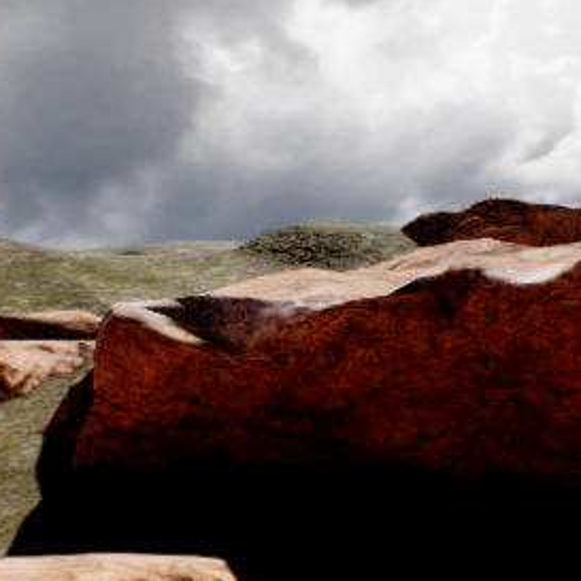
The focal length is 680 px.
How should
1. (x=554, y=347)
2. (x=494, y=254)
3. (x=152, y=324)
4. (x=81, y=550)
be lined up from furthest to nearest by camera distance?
1. (x=494, y=254)
2. (x=152, y=324)
3. (x=81, y=550)
4. (x=554, y=347)

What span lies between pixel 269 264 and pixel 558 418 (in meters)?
45.9

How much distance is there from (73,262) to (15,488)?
144ft

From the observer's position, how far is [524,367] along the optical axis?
55.2 ft

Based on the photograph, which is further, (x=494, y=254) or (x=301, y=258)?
(x=301, y=258)

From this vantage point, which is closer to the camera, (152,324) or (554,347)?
(554,347)

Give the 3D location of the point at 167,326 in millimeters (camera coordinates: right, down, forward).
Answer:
(-3753, 1173, 20901)

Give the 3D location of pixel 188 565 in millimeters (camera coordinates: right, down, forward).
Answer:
(-2099, 5684, 13736)

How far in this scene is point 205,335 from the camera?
67.8ft

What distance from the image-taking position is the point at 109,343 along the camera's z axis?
21.2 metres

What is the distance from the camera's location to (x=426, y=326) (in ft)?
58.1

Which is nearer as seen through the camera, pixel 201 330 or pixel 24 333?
pixel 201 330

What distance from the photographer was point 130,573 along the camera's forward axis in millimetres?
13199

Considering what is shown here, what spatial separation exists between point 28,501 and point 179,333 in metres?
7.05

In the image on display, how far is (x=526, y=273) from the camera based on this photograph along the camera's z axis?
1648 cm

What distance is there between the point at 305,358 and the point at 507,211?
49.0 metres

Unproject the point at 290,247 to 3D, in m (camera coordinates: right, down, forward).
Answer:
(0.05, -3.80, 64.78)

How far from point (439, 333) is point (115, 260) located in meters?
54.3

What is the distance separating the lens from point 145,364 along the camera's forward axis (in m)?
20.9

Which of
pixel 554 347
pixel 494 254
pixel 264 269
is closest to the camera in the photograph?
pixel 554 347

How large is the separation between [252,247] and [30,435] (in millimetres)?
43178

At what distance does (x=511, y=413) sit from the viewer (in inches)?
711

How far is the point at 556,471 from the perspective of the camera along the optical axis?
18.1 metres
